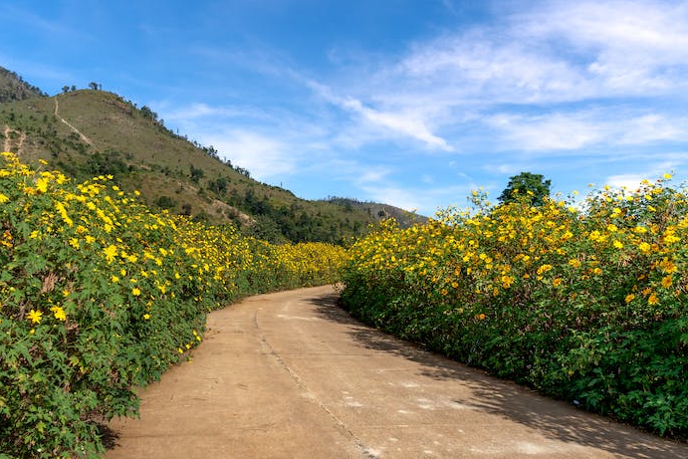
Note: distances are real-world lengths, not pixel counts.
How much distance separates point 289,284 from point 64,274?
22741mm

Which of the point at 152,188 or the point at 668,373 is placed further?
the point at 152,188

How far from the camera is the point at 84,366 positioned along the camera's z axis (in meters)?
2.87

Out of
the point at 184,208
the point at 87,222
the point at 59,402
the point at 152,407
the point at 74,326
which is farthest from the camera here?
the point at 184,208

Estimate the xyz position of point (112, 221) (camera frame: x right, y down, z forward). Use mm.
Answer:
(-2531, -83, 4965)

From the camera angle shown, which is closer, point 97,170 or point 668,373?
point 668,373

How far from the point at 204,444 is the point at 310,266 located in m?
24.3

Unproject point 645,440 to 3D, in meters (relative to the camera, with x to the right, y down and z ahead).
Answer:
(2.95, 2.08, 4.77)

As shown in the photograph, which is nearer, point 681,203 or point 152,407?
point 152,407

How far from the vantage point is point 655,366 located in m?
5.13

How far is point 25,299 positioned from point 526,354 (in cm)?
630

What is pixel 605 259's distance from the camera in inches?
242

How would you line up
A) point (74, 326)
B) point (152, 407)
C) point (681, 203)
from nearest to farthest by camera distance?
point (74, 326)
point (152, 407)
point (681, 203)

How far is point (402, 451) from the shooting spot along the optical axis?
407 cm

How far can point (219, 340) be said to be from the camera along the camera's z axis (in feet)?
28.7

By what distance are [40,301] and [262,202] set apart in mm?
72643

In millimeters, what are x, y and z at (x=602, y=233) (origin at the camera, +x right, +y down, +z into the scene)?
(3310, 64, 6320)

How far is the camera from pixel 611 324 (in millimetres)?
5801

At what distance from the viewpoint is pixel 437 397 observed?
583 cm

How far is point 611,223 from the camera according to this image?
21.7 feet

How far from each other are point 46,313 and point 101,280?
55 cm

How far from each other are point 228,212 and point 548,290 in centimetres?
6249

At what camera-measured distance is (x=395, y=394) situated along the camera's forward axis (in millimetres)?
5815
